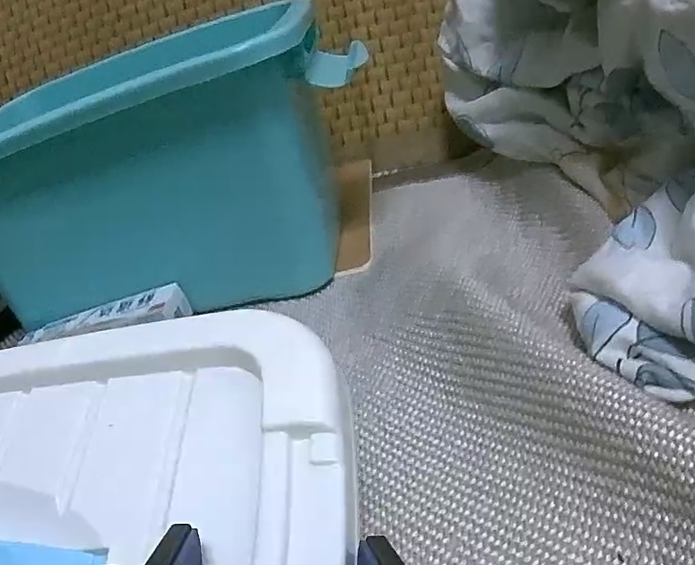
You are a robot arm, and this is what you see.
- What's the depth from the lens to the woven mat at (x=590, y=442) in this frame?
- 0.225 metres
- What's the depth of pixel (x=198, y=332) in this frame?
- 0.200 metres
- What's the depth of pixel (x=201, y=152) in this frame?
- 0.347 metres
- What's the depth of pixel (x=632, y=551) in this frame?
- 0.185 metres
